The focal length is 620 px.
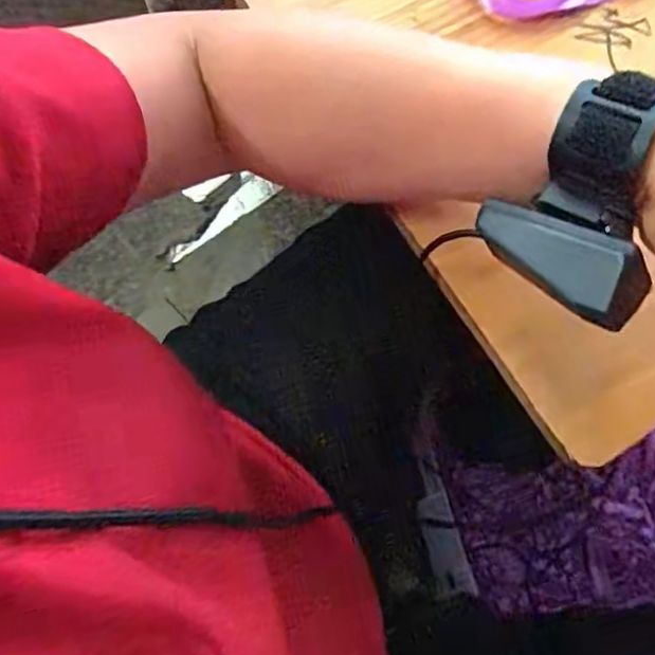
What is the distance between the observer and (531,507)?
0.796m

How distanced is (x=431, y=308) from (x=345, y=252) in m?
0.129

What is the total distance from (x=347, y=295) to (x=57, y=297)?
1.604 ft

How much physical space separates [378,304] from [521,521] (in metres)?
0.334

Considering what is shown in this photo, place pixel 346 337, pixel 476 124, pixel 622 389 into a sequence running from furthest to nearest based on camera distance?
pixel 346 337, pixel 622 389, pixel 476 124

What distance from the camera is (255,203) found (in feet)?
3.808

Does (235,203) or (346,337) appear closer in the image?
(346,337)

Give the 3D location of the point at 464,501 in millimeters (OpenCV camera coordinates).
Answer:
(179, 213, 820)

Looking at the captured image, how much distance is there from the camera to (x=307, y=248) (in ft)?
2.195

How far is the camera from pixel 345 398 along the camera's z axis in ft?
2.498

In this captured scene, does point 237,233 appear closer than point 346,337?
No

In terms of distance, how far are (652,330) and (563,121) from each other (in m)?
0.125

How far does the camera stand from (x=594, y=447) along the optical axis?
0.284m

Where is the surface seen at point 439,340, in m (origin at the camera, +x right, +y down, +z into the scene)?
(0.138, 0.012, 0.746)

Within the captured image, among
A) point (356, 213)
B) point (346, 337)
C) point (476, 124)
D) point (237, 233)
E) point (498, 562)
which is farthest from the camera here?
point (237, 233)

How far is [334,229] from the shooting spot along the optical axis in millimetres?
661

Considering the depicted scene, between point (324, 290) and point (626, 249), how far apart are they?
0.507 metres

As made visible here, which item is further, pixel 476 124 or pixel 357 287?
pixel 357 287

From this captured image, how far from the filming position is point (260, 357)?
733mm

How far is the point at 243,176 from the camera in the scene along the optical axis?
113.7cm

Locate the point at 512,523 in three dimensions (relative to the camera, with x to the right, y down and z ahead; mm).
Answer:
(237, 239, 805)

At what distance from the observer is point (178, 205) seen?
1158 mm

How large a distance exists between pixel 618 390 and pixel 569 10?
0.236 metres
